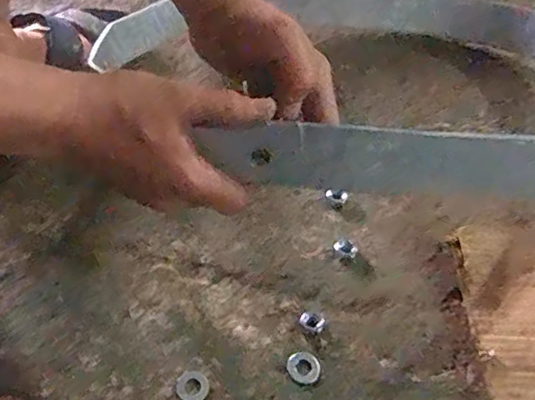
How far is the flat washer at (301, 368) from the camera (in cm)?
44.8
